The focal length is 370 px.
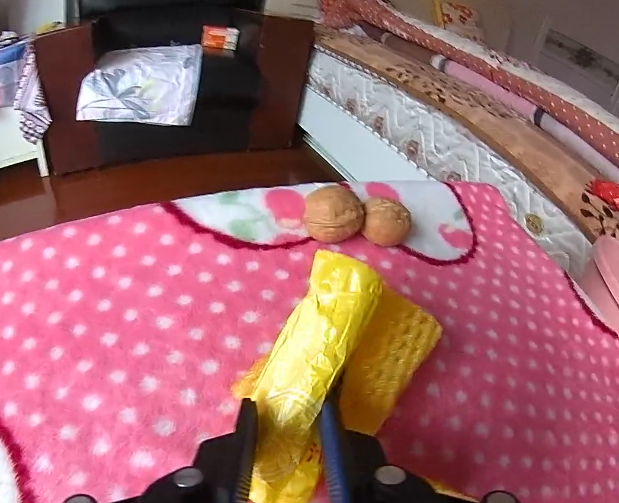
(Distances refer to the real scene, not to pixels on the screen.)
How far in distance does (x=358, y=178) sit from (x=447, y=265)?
2.997 feet

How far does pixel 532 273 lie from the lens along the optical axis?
0.268 meters

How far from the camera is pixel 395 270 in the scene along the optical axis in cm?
23.0

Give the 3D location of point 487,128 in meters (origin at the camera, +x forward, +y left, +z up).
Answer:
(0.674, -0.370, 0.271)

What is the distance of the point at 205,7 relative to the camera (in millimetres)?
1294

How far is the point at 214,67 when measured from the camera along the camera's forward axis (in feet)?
3.565

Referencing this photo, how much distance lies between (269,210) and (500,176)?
24.24 inches

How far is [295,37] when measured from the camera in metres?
1.106

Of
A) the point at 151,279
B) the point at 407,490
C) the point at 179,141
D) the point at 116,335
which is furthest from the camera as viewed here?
the point at 179,141

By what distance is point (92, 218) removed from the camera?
191 mm

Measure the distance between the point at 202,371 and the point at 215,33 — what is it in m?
1.512

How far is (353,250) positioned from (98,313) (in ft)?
0.508

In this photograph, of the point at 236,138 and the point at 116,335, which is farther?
the point at 236,138

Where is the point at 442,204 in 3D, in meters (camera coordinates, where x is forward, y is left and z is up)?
(0.300, -0.114, 0.043)

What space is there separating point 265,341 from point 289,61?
123.3 cm

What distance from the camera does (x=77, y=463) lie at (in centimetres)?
10.2

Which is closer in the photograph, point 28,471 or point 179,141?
point 28,471

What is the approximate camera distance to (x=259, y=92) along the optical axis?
1196mm

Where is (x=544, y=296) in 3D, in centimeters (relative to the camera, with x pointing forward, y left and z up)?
(25.1, -19.1, -2.8)

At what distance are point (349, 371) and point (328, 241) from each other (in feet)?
0.361

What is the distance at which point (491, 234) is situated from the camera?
29.6cm

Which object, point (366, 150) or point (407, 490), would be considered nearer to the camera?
point (407, 490)

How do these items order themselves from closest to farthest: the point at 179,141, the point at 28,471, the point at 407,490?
the point at 407,490, the point at 28,471, the point at 179,141
